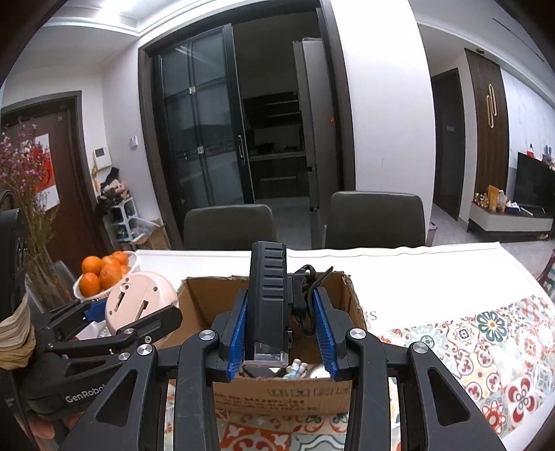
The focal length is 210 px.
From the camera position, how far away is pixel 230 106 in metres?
1.26

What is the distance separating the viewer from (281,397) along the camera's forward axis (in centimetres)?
17.4

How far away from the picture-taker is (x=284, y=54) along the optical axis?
2.38m

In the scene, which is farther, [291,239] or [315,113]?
[291,239]

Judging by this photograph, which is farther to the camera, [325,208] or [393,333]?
[325,208]

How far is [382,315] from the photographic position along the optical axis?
1.209 feet

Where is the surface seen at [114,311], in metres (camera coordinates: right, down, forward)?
(-0.135, 0.059, 0.128)

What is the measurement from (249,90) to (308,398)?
3.66 m

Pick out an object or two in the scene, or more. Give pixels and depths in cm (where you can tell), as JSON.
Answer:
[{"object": "box", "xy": [295, 369], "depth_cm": 26.7}, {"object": "cord", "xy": [305, 321]}, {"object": "patterned runner", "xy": [486, 333]}]

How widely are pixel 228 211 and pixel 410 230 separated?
2.181 ft

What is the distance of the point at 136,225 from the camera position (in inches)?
62.76

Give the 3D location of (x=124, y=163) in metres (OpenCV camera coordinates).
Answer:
(-1.422, -0.686, 1.478)

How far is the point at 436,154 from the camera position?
2585mm

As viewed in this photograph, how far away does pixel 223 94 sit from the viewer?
1.24 m

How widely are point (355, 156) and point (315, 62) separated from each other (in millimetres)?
780

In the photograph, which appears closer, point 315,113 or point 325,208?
point 315,113

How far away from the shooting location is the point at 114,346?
0.08m

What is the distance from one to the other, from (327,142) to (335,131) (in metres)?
0.10
